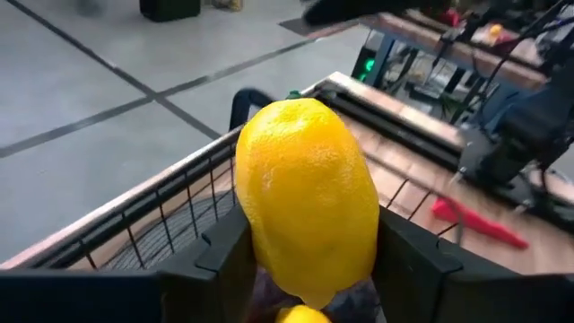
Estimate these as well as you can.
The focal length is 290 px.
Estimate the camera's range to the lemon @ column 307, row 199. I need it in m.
About 0.08 m.
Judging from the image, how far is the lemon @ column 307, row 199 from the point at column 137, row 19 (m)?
About 3.45 m.
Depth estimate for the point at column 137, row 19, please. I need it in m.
About 2.84 m.
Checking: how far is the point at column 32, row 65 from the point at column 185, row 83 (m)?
About 0.97 m.
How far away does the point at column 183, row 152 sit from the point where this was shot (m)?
About 1.61 m.
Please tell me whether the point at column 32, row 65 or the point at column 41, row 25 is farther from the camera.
The point at column 41, row 25.
